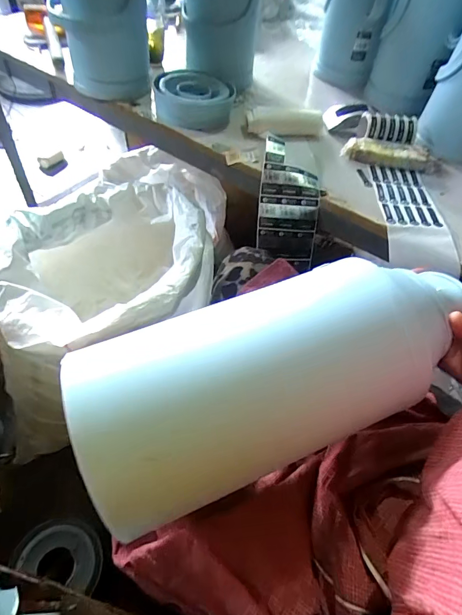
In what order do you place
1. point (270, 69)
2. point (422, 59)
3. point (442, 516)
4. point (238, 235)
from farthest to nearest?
1. point (238, 235)
2. point (270, 69)
3. point (422, 59)
4. point (442, 516)

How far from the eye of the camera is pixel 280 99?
0.930 meters

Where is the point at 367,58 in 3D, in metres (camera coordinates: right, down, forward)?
(0.312, -0.571, 0.858)

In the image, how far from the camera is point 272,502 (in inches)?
14.89

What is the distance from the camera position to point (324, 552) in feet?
1.174

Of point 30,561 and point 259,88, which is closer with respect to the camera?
point 30,561

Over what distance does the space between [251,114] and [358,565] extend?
0.706 metres

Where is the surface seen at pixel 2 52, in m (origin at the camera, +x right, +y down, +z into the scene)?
(-0.507, -0.567, 0.832)

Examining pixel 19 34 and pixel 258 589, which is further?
pixel 19 34

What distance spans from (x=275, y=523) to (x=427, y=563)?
0.168 meters

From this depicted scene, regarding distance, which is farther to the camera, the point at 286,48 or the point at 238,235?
the point at 238,235

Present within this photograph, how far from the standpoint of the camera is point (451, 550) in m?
0.205

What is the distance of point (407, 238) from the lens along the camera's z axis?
57.5 centimetres

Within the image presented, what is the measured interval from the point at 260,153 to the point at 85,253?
374 millimetres

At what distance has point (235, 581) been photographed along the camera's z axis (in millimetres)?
345

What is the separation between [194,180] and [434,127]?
0.729 metres

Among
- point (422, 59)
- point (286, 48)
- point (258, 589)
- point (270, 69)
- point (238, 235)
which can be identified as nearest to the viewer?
point (258, 589)

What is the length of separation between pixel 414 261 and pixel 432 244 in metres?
0.036

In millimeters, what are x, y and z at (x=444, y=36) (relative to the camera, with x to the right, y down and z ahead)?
(447, -567, 786)

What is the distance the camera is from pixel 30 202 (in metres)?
1.181

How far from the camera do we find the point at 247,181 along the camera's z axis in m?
0.666

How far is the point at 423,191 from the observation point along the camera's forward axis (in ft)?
2.143

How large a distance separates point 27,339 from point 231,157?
44.0 cm
